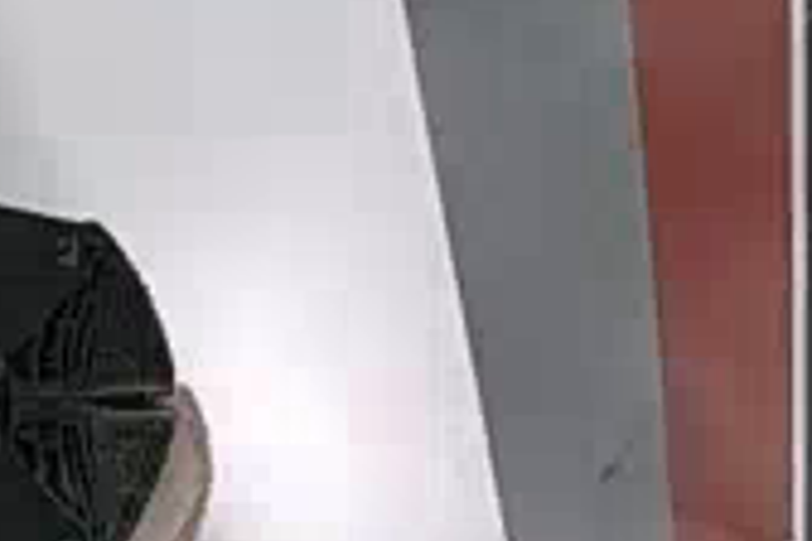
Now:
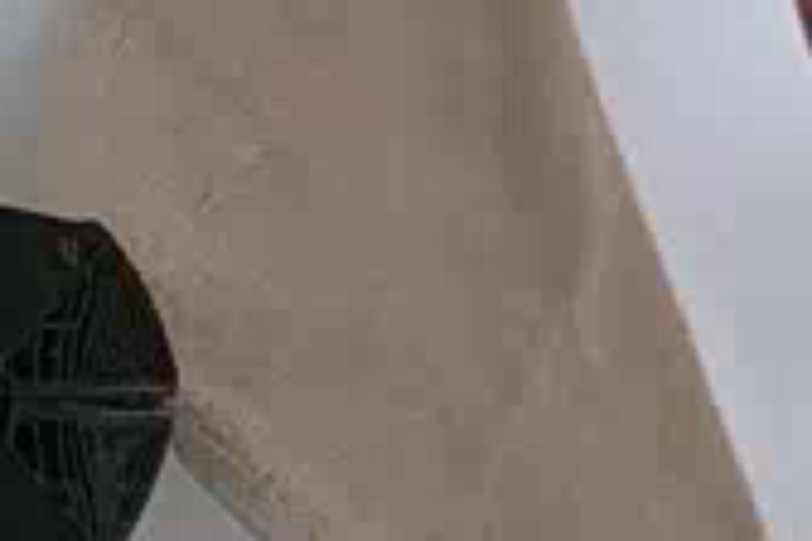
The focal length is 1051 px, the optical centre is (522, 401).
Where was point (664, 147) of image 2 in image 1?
[286, 506]
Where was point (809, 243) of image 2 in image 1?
out of view
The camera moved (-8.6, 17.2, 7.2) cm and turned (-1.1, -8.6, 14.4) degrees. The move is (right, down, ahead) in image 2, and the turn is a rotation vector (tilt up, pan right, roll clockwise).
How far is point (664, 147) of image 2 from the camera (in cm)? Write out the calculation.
In image 1: (286, 506)
Lens distortion: small
With the camera's turn undone = (286, 506) rotated by (1.1, 8.6, -14.4) degrees = (476, 519)
Parallax in y = 519 − 147 = 372 px
Pixels from centre = 519 − 401 = 118 px
Depth = (focal length × move down − pixels from centre × move ahead) / parallax = (1051 × 17.2 − 118 × 7.2) / 372 = (18077.2 − 849.6) / 372 = 17227.6 / 372 = 46.3 cm
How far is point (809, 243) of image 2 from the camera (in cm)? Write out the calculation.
In image 1: out of view, so can't triangulate
Depth ≈ 56.6 cm
